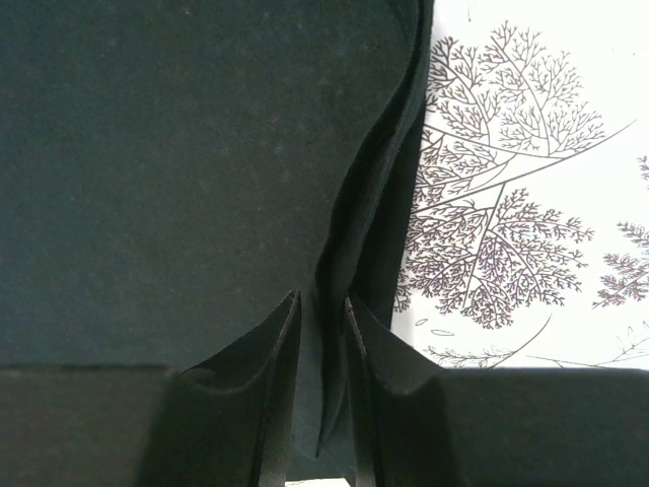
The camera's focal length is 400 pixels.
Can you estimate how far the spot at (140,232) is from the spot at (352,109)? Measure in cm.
11.8 cm

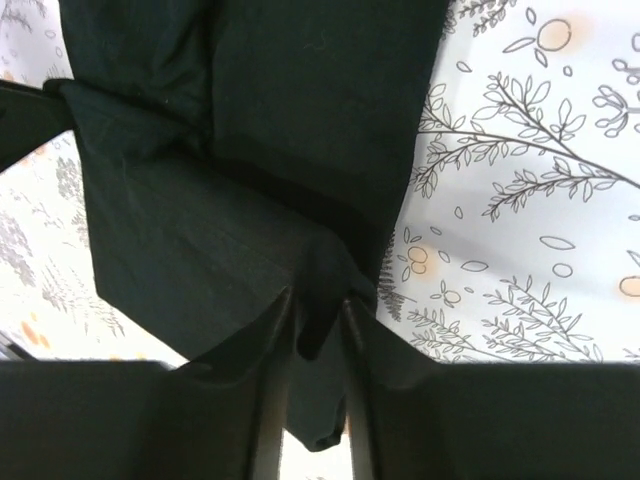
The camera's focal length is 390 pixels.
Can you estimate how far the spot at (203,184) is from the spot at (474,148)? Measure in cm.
12.0 cm

